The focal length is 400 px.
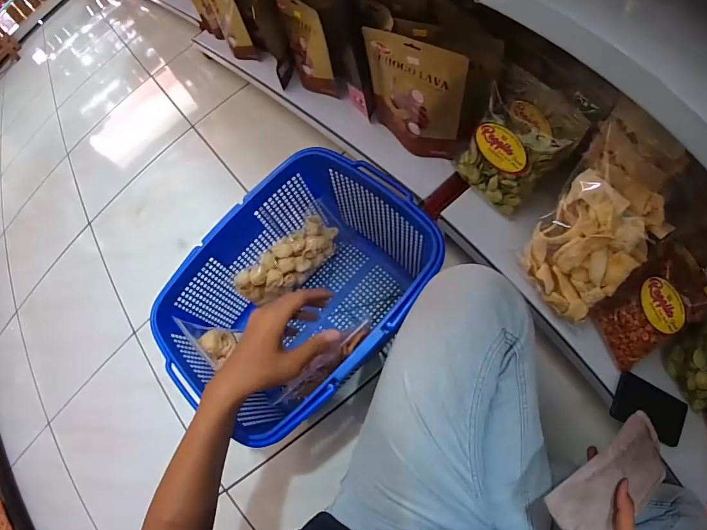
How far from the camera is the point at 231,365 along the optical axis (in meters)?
0.41

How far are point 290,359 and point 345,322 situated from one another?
0.940ft

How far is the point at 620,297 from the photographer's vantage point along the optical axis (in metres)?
0.49

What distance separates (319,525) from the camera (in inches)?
18.92

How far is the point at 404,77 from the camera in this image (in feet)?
1.87

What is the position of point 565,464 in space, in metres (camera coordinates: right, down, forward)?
(0.368, 0.337, 0.543)

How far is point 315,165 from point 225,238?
18.7cm

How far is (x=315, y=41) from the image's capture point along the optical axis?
2.131 ft

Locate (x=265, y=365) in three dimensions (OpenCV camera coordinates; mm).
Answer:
(-98, 111, 422)

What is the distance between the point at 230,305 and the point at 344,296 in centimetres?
20.7

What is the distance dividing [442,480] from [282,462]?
13.64 inches

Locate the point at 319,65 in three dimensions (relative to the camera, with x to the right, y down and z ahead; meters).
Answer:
(-0.064, -0.391, 0.703)

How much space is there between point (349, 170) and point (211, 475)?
1.479 feet

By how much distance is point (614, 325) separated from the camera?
0.50 meters

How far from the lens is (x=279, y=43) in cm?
74.1

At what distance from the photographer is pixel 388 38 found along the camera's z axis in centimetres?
53.2

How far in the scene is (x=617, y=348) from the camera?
0.50m
